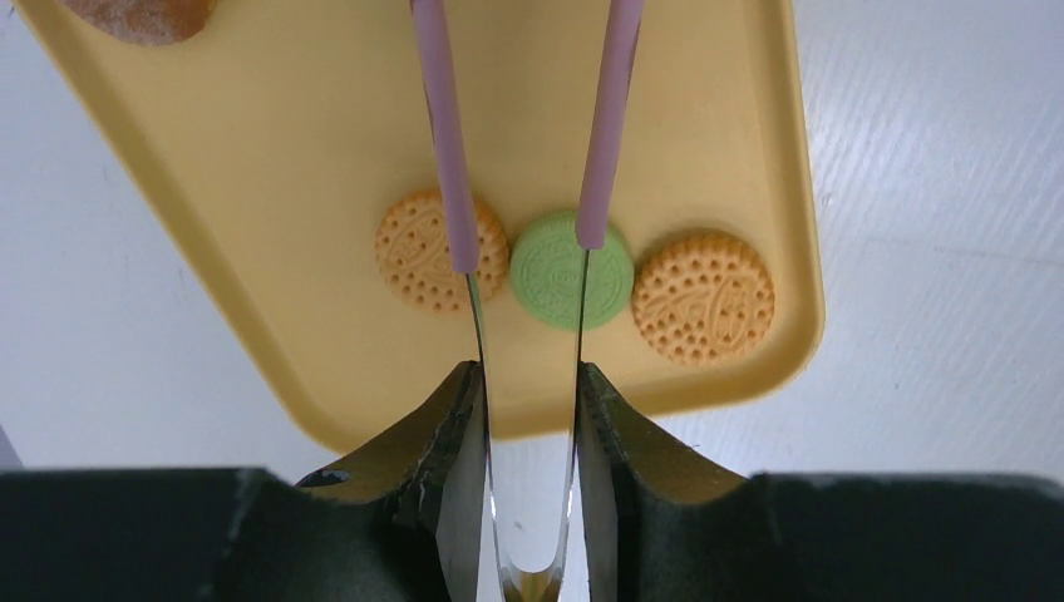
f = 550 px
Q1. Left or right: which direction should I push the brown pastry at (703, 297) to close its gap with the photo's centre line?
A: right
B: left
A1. B: left

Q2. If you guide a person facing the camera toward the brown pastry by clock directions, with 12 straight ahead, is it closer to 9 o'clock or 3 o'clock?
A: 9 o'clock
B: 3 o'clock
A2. A: 9 o'clock

